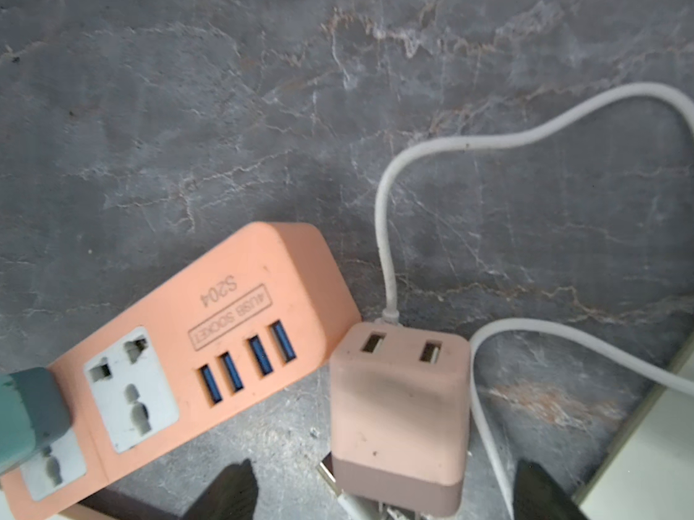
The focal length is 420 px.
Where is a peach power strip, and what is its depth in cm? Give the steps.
Position in the image: (253, 314)
Edges: (129, 307), (200, 433)
Size in the image = √((200 - 129)² + (433 - 307)²) = 145 px
True size ≈ 4.9 cm
Depth = focal length · true size / size in the image = 420 · 4.9 / 145 = 14.2 cm
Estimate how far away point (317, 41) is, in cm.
15.8
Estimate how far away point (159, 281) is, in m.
0.182
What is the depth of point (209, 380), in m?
0.143
